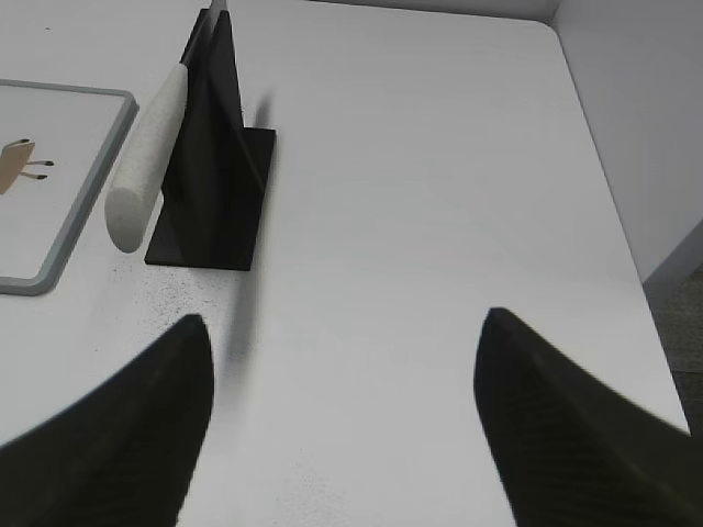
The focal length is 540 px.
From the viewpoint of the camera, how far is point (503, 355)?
0.338 ft

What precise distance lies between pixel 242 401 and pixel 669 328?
1.15 meters

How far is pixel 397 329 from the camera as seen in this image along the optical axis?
388mm

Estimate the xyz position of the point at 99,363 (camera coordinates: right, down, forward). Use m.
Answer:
(-0.167, 0.080, 0.358)

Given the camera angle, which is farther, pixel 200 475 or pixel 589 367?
pixel 589 367

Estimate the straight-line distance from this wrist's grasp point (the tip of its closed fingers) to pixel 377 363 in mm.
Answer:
257

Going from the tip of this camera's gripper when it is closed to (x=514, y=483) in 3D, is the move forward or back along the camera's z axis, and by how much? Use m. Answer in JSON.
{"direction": "back", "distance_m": 0.020}

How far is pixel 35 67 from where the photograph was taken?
52.9 cm

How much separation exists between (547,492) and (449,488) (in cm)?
26.5

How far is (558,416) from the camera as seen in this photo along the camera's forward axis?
81 millimetres

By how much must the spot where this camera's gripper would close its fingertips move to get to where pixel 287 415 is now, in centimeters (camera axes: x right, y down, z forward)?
(-4.1, 8.5, 22.5)

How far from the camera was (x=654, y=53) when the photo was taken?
1.443ft

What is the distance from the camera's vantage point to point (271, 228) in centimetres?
43.4

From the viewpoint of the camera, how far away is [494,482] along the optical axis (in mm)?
330

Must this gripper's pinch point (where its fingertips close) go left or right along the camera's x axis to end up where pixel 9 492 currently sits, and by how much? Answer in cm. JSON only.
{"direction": "left", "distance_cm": 3.7}

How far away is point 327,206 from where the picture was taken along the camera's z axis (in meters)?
0.45

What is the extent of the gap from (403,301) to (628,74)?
28.8 cm

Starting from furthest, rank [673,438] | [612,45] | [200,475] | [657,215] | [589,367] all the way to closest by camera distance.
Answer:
[612,45] → [657,215] → [589,367] → [200,475] → [673,438]

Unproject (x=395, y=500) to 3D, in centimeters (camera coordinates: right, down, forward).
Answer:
(2.5, 15.2, 32.0)

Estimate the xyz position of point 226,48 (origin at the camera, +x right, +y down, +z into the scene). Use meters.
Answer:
(-0.096, -0.147, 0.409)

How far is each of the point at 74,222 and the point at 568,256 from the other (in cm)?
39.0

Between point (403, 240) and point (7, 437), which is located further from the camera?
point (403, 240)

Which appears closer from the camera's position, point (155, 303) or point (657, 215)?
point (155, 303)

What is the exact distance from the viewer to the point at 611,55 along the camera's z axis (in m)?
0.51

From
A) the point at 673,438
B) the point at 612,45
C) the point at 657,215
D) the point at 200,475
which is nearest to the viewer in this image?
the point at 673,438

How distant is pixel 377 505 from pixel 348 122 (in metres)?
0.34

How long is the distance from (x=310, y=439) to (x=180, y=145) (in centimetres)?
19.6
